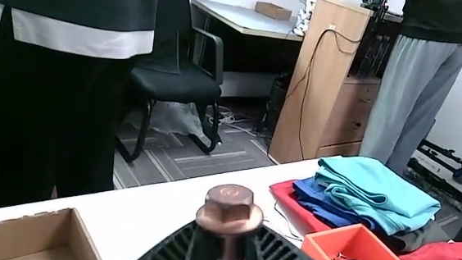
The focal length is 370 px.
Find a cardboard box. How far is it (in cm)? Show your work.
Location: (270, 10)
Edge pixels: (255, 4), (289, 17)
Apparent size = sqrt((289 - 255)^2 + (17 - 4)^2) = 36 px
Actual size: about 22.2 cm
Depth = focal length * actual size / apparent size = 370 * 22.2 / 36 = 228.2 cm
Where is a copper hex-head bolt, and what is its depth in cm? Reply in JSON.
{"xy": [230, 215], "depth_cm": 11.5}
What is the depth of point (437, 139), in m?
2.394
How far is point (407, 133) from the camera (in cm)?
163.0
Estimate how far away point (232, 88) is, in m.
2.440
